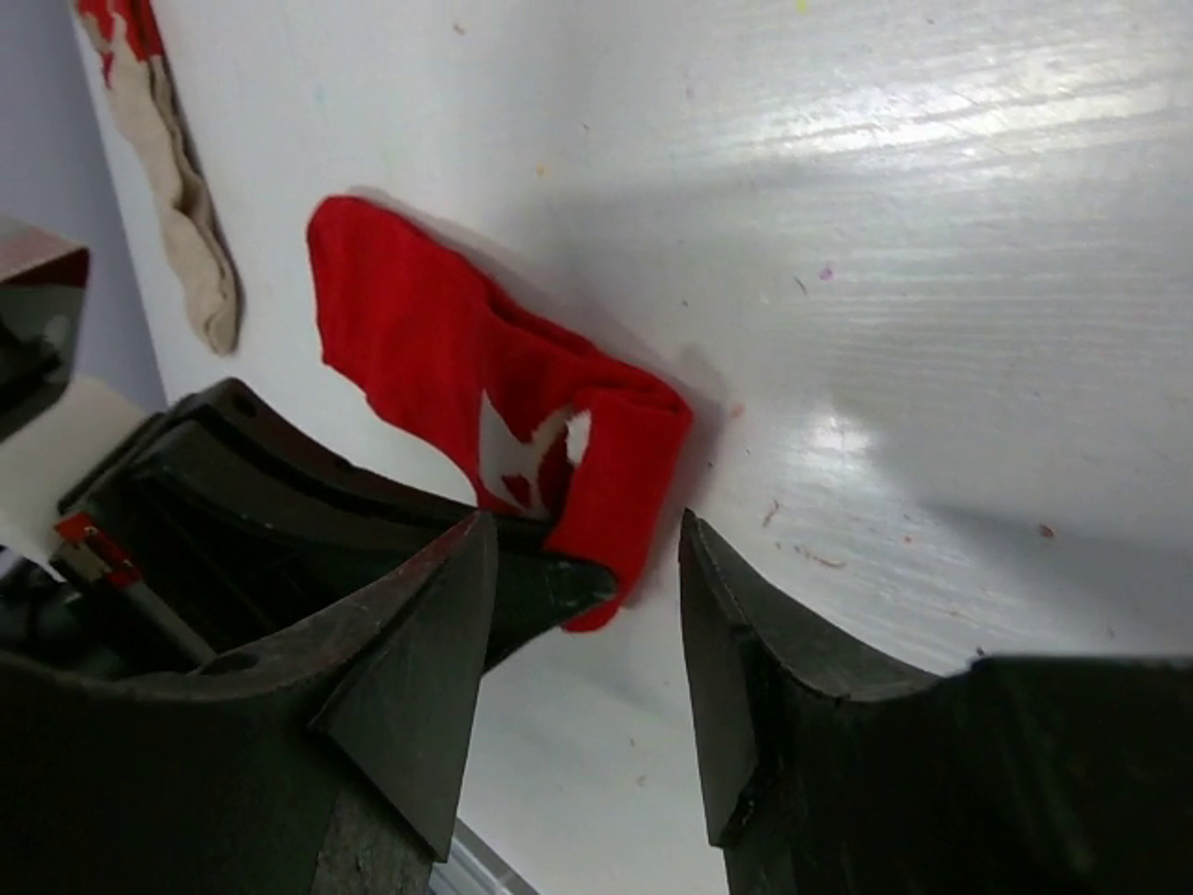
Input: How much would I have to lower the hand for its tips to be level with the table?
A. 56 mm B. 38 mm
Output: A.
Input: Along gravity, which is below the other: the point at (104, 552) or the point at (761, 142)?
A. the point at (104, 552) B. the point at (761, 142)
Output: B.
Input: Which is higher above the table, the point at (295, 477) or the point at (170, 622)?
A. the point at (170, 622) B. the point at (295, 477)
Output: A.
